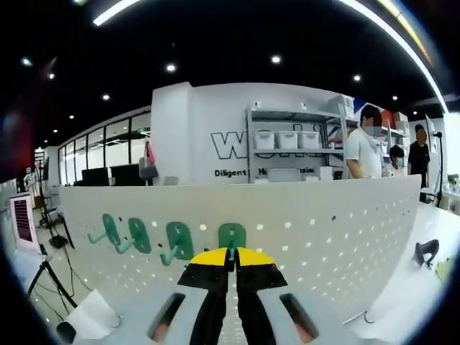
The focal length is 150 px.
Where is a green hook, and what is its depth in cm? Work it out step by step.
Position in the image: (231, 235)
Endpoints: (218, 242), (245, 242)
Span in the image = 245 − 218 = 27 px
Real span ≈ 2.4 cm
Depth = focal length × real span / span in the image = 150 × 2.4 / 27 = 13.3 cm
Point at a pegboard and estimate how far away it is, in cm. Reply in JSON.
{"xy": [338, 230], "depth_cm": 12.6}
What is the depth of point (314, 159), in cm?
243.1
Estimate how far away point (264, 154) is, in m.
2.459
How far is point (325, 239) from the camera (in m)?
0.127
